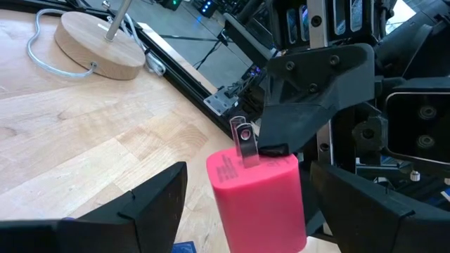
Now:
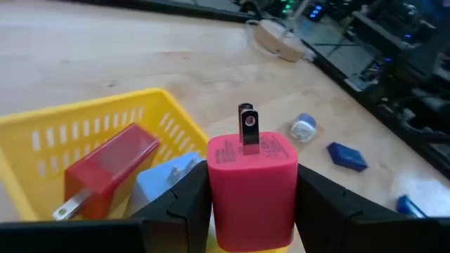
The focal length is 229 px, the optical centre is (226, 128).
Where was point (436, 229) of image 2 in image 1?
on the gripper
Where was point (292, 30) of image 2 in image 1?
[130, 32]
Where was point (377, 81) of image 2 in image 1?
[237, 102]
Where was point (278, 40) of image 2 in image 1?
[91, 48]
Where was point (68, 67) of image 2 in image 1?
out of view
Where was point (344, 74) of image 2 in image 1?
[205, 90]
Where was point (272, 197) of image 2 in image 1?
moved
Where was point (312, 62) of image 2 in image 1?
[162, 76]
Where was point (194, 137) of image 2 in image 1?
out of view
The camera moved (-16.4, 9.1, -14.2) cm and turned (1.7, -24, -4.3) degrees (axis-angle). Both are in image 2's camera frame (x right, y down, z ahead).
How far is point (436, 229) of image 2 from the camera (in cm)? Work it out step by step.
Same point in image 1: it moves with the camera, so can't triangulate
Depth by eye ≈ 3.6 cm
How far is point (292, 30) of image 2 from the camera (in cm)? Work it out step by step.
Same point in image 1: (130, 32)
Lens distortion: small
With the camera's turn undone = (130, 32) rotated by (-1.7, 24, 4.3) degrees = (238, 44)
Parallax in x = 238 − 292 = -54 px
Pixels from centre = 238 − 226 = 12 px
Depth = (focal length × move right − pixels from centre × move ahead) / parallax = (229 × (-16.4) − 12 × (-14.2)) / (-54) = (-3755.6 − (-170.4)) / (-54) = -3585.2 / (-54) = 66.4 cm
